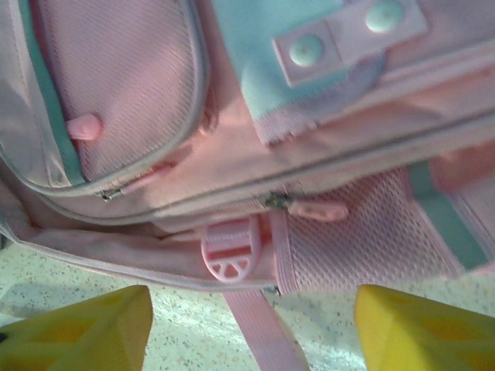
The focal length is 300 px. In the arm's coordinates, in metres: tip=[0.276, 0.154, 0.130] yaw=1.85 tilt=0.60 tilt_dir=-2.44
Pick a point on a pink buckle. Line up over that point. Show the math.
Pink buckle: pixel (230, 250)
Going straight down, the gripper lands at: (286, 266)
Error right in the image ≈ -0.030 m
Error up in the image ≈ 0.007 m
Image right, in the arm's axes = (cos(yaw), sin(yaw)) = (cos(1.85), sin(1.85)) = (-0.276, 0.961)
Image up, in the arm's axes = (-sin(yaw), cos(yaw)) = (-0.961, -0.276)
Move = error right × image right + error up × image up = -0.030 × (-0.276, 0.961) + 0.007 × (-0.961, -0.276) = (0.002, -0.031) m
Target = tip + move = (0.276, 0.154) + (0.002, -0.031) = (0.278, 0.123) m
Length of the move = √(0.002² + (-0.031)²) = 0.031 m
Lined up to begin with (within 0.02 m)? 0.031 ≥ 0.02, so no
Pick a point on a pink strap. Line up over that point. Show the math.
Pink strap: pixel (263, 325)
Going straight down, the gripper lands at: (286, 266)
Error right in the image ≈ -0.026 m
Error up in the image ≈ -0.052 m
Image right, in the arm's axes = (cos(yaw), sin(yaw)) = (cos(1.85), sin(1.85)) = (-0.276, 0.961)
Image up, in the arm's axes = (-sin(yaw), cos(yaw)) = (-0.961, -0.276)
Move = error right × image right + error up × image up = -0.026 × (-0.276, 0.961) + (-0.052) × (-0.961, -0.276) = (0.057, -0.011) m
Target = tip + move = (0.276, 0.154) + (0.057, -0.011) = (0.333, 0.143) m
Length of the move = √(0.057² + (-0.011)²) = 0.058 m
Lined up to begin with (within 0.02 m)? 0.058 ≥ 0.02, so no
